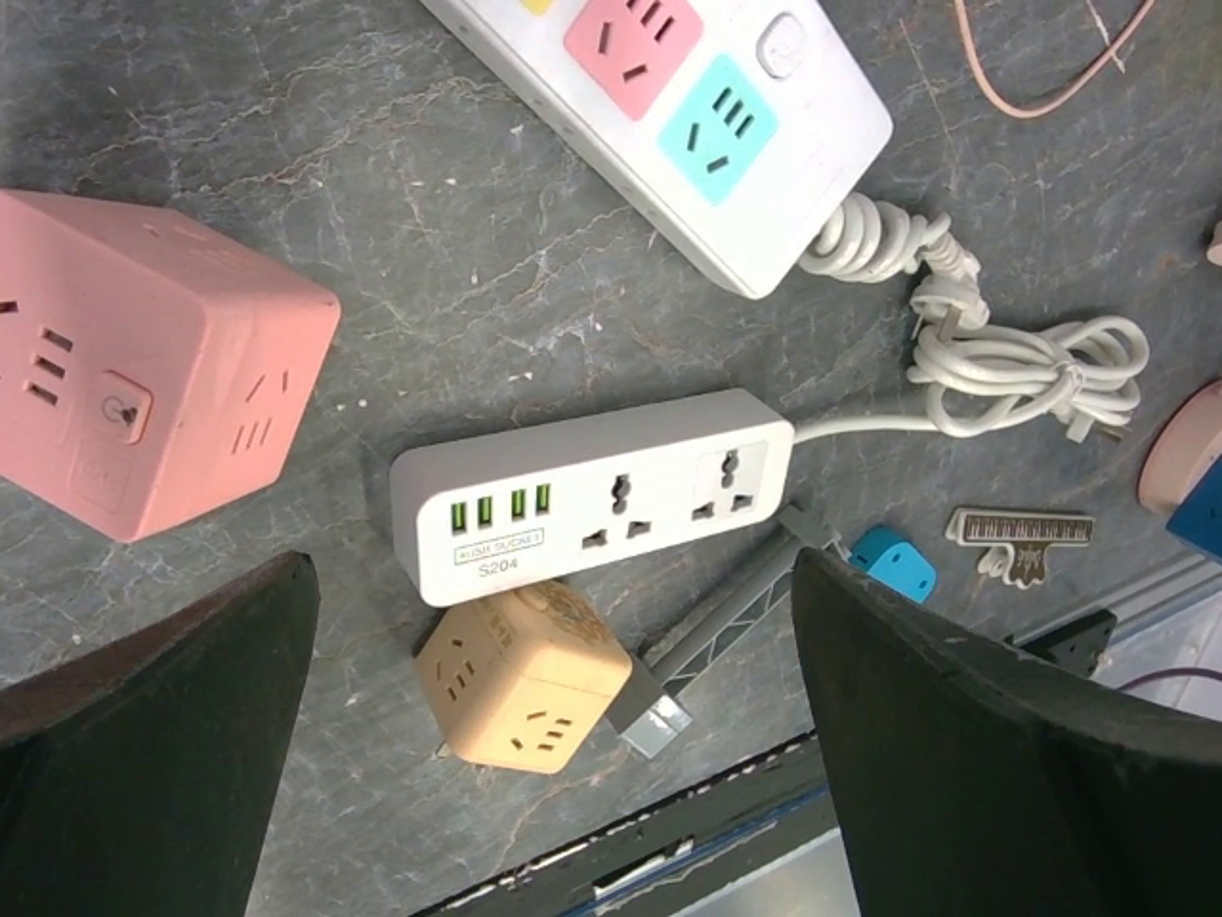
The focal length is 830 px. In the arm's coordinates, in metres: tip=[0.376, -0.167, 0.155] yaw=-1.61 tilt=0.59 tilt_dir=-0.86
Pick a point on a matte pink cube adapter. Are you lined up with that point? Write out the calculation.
Matte pink cube adapter: pixel (134, 335)
Spot straight below the gripper: (355, 326)
Error right in the image ≈ -0.060 m
Error up in the image ≈ 0.031 m
Image right, in the arm's axes = (cos(yaw), sin(yaw)) = (cos(-1.61), sin(-1.61)) = (-0.039, -0.999)
Image up, in the arm's axes = (-sin(yaw), cos(yaw)) = (0.999, -0.039)
Move = error right × image right + error up × image up = -0.060 × (-0.039, -0.999) + 0.031 × (0.999, -0.039) = (0.033, 0.059) m
New position = tip + move = (0.376, -0.167) + (0.033, 0.059) = (0.409, -0.108) m
Distance to move = √(0.033² + 0.059²) = 0.068 m
Lined up (within 0.02 m)? 0.068 ≥ 0.02, so no
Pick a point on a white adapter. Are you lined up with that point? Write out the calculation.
White adapter: pixel (527, 505)
Spot straight below the gripper: (355, 326)
Error right in the image ≈ 0.046 m
Error up in the image ≈ -0.064 m
Image right, in the arm's axes = (cos(yaw), sin(yaw)) = (cos(-1.61), sin(-1.61)) = (-0.039, -0.999)
Image up, in the arm's axes = (-sin(yaw), cos(yaw)) = (0.999, -0.039)
Move = error right × image right + error up × image up = 0.046 × (-0.039, -0.999) + (-0.064) × (0.999, -0.039) = (-0.066, -0.043) m
New position = tip + move = (0.376, -0.167) + (-0.066, -0.043) = (0.310, -0.210) m
Distance to move = √((-0.066)² + (-0.043)²) = 0.079 m
Lined up (within 0.02 m)? 0.079 ≥ 0.02, so no
